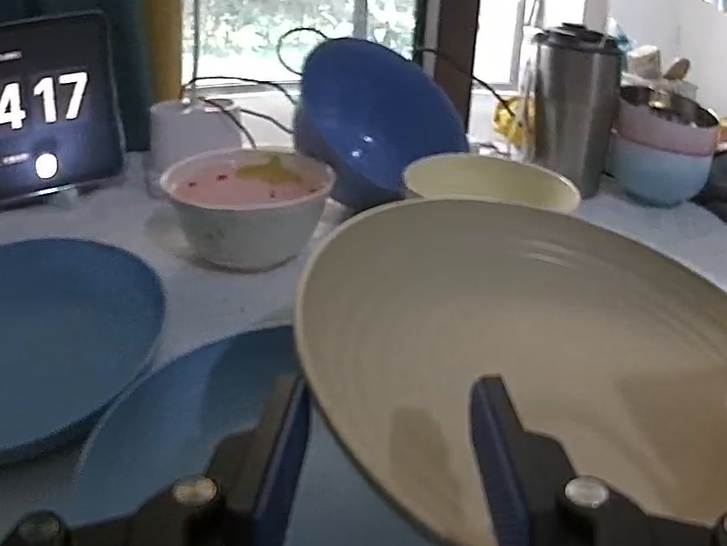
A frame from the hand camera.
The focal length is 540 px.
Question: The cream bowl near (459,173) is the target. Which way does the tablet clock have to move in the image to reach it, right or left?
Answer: right

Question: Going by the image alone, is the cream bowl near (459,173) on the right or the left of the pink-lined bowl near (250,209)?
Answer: right

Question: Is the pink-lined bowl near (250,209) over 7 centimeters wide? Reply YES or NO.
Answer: YES

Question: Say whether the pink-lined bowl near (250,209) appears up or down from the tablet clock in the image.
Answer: down

